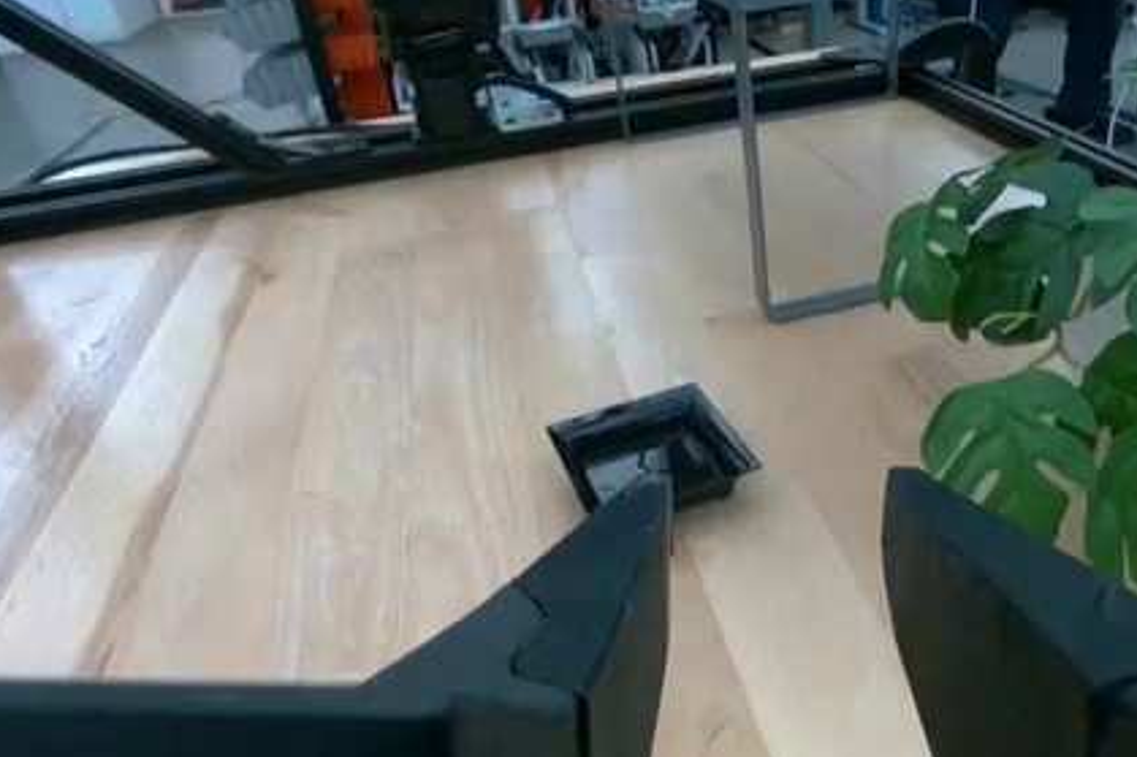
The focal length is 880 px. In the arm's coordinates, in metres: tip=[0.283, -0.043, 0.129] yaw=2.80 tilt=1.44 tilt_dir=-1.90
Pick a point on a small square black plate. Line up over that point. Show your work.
Small square black plate: at (666, 432)
Spot straight below the gripper: below the picture
Error right in the picture ≈ -0.031 m
Error up in the picture ≈ 0.192 m
Picture right, in the arm's axes = (cos(yaw), sin(yaw)) = (cos(2.80), sin(2.80)) = (-0.942, 0.335)
Picture up, in the arm's axes = (-sin(yaw), cos(yaw)) = (-0.335, -0.942)
Move = error right × picture right + error up × picture up = -0.031 × (-0.942, 0.335) + 0.192 × (-0.335, -0.942) = (-0.035, -0.191) m
New position = tip + move = (0.283, -0.043) + (-0.035, -0.191) = (0.248, -0.234) m
Length of the move = √((-0.035)² + (-0.191)²) = 0.194 m
Lined up already (within 0.02 m)? 0.194 ≥ 0.02, so no
